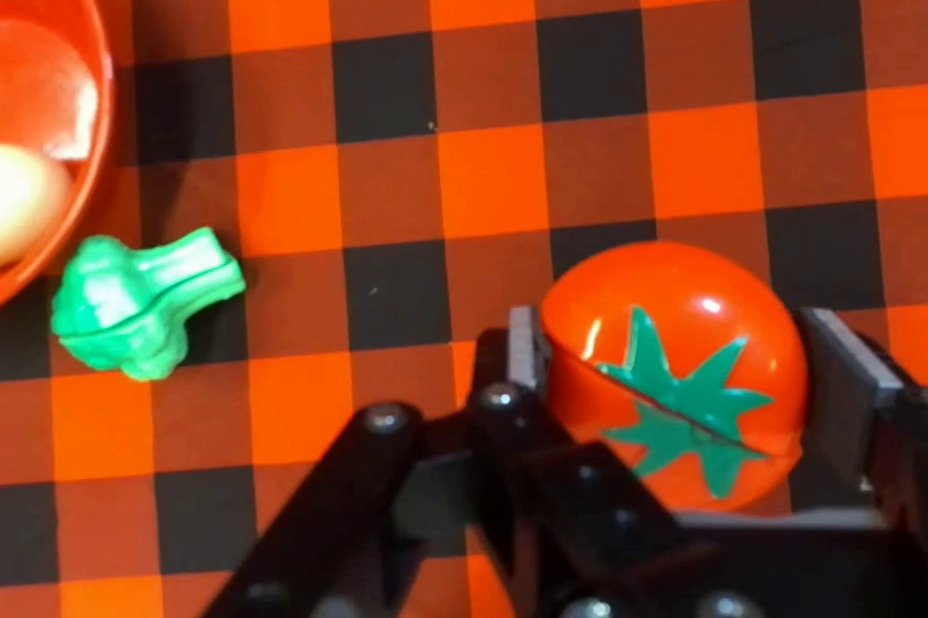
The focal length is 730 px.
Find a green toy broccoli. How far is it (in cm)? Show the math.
Pixel: (142, 303)
Endpoints: (80, 361), (193, 230)
Size in the image = sqrt((193 - 80)**2 + (361 - 230)**2) = 173 px
True size ~ 5.9 cm
Depth = focal length * true size / size in the image = 730 * 5.9 / 173 = 24.9 cm
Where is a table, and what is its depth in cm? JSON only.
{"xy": [490, 180], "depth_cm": 27.9}
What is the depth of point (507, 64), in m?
0.280
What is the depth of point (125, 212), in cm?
29.1
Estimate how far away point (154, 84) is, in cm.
29.2
